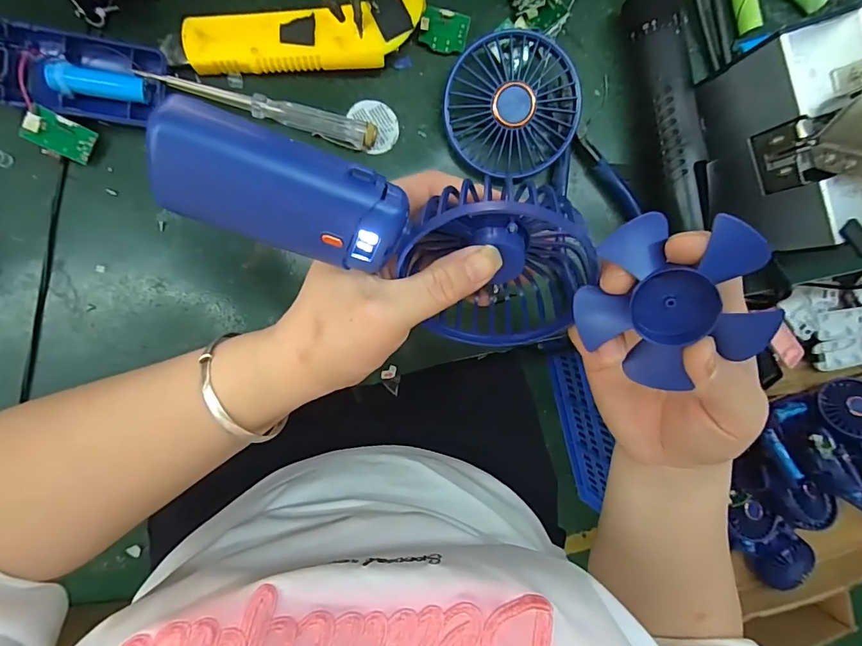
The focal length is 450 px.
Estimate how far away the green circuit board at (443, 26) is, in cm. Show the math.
Edges: (419, 25), (467, 36)
True size parallel to the image plane ≈ 3.2 cm
Apparent size = √((467 − 419)² + (36 − 25)²) = 49 px
Depth = focal length × true size ÷ apparent size = 450 × 3.2 ÷ 49 = 29.4 cm
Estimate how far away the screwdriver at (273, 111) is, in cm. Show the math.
Edges: (136, 74), (377, 139)
True size parallel to the image plane ≈ 15.4 cm
Apparent size = √((377 − 136)² + (139 − 74)²) = 250 px
Depth = focal length × true size ÷ apparent size = 450 × 15.4 ÷ 250 = 27.7 cm
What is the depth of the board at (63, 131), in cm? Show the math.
Edges: (23, 119), (92, 152)
True size parallel to the image plane ≈ 4.4 cm
Apparent size = √((92 − 23)² + (152 − 119)²) = 76 px
Depth = focal length × true size ÷ apparent size = 450 × 4.4 ÷ 76 = 26.1 cm
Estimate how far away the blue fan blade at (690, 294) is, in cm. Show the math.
Edges: (572, 311), (783, 312)
True size parallel to the image plane ≈ 8.5 cm
Apparent size = √((783 − 572)² + (312 − 311)²) = 211 px
Depth = focal length × true size ÷ apparent size = 450 × 8.5 ÷ 211 = 18.1 cm
